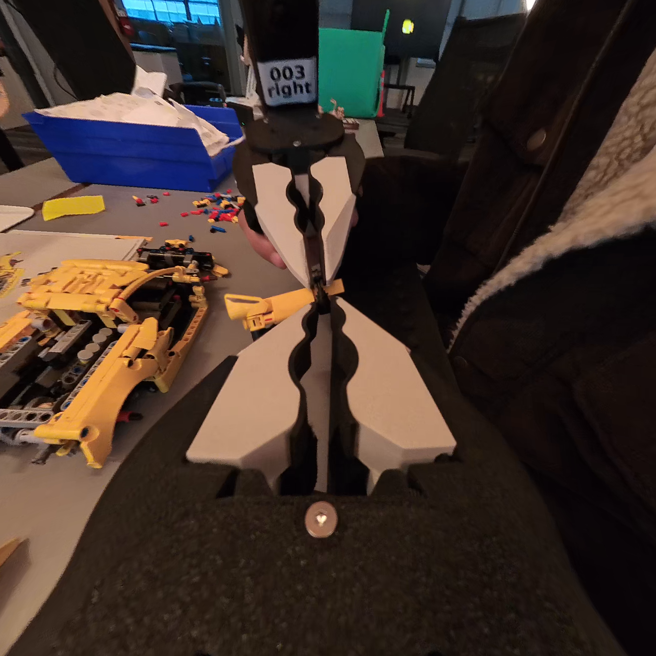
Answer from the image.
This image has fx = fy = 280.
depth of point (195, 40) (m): 4.695
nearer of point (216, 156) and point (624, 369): point (624, 369)
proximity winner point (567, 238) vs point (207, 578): point (207, 578)
